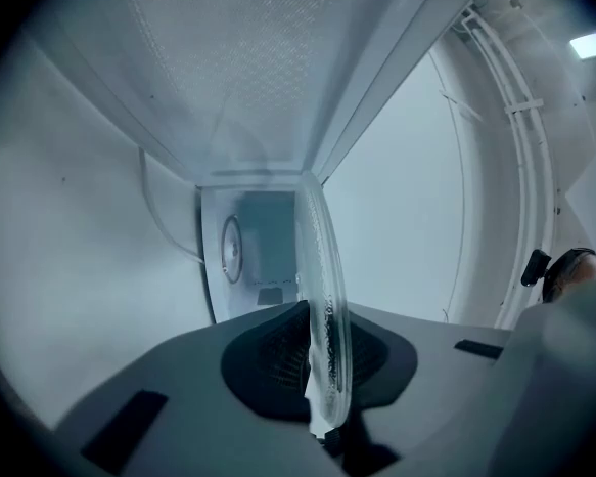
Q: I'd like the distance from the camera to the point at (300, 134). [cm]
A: 13.9 cm
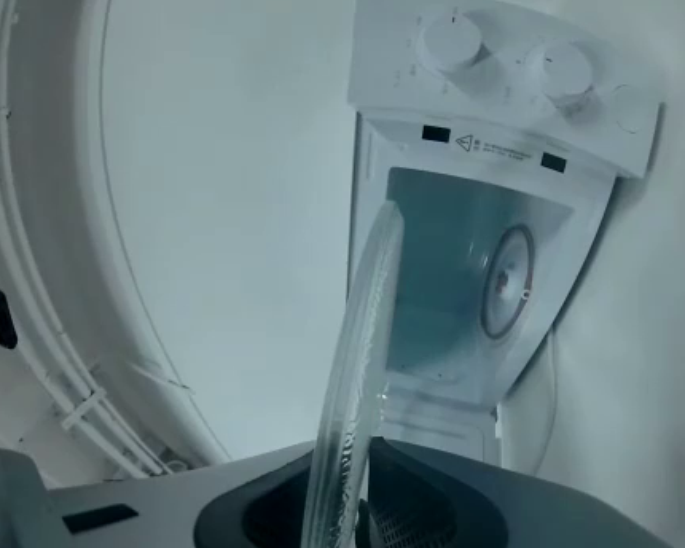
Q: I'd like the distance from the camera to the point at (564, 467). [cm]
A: 12.5 cm
